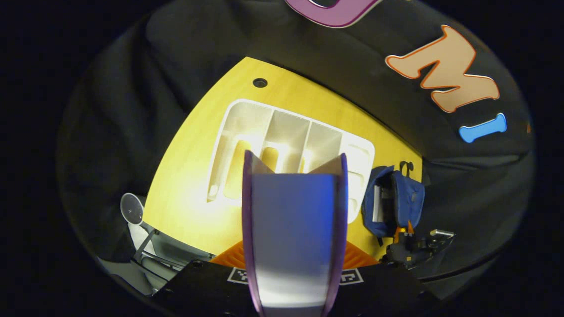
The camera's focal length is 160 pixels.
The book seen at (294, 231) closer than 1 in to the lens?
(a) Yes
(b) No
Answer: (b)
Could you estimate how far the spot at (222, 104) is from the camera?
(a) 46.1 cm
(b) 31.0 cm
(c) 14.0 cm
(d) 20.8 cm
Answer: (a)
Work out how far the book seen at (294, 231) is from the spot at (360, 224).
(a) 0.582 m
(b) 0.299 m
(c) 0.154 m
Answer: (a)
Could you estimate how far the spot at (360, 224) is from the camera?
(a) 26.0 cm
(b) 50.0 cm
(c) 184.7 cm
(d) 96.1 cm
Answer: (b)
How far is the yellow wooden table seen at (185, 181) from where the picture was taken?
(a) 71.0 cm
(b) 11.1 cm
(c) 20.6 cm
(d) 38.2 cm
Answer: (d)
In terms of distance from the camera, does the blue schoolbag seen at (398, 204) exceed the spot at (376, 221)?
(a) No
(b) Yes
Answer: (a)
